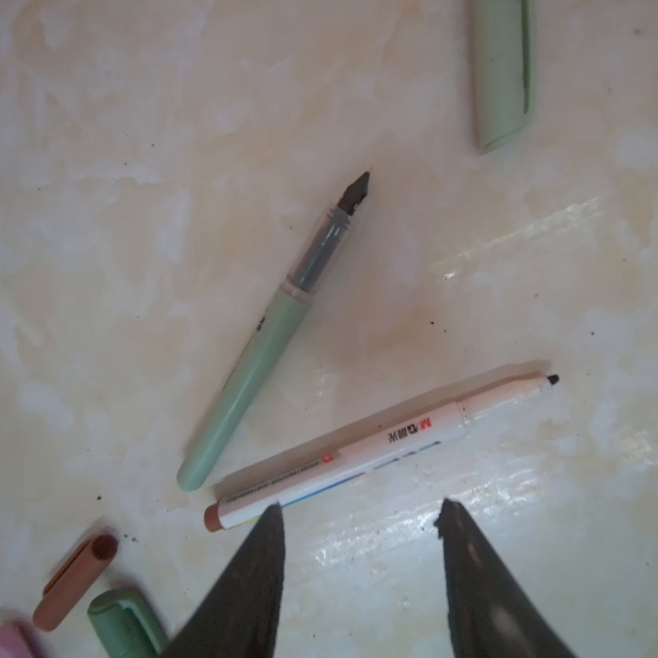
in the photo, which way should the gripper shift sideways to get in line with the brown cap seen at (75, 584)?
left
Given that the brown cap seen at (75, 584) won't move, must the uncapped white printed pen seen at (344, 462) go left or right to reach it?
left
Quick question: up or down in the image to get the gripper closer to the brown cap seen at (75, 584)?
down
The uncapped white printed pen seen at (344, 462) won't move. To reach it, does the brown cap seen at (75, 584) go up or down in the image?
up
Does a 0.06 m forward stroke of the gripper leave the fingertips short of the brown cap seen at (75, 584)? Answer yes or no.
no
